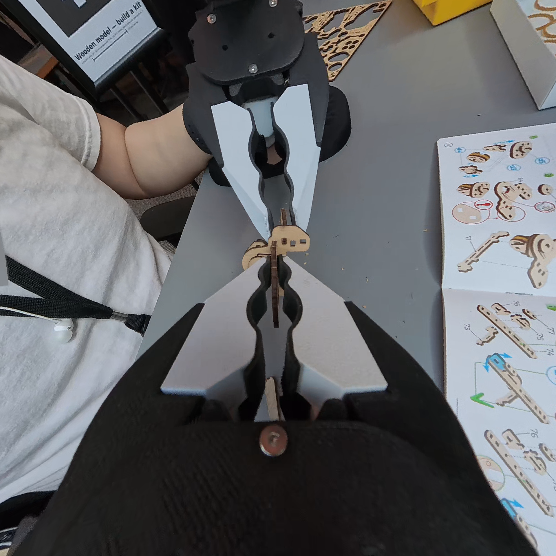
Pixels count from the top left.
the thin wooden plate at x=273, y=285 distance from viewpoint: 12.5 cm
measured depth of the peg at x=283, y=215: 16.0 cm
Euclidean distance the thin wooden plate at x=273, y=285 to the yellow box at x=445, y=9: 41.0 cm
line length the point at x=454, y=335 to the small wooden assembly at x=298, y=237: 11.7 cm
